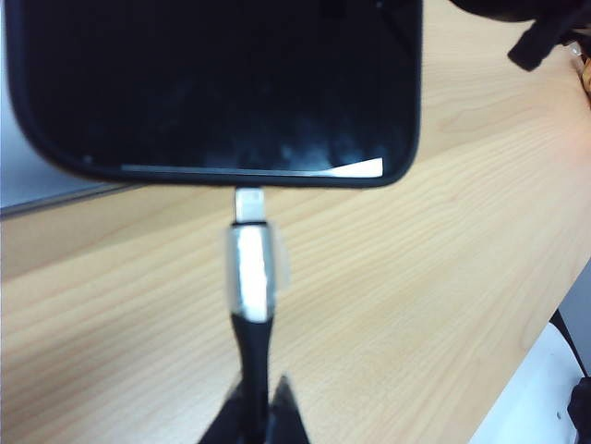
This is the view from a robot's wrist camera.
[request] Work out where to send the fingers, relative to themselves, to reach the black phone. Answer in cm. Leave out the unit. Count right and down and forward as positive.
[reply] [-0.9, -6.4, 0.7]
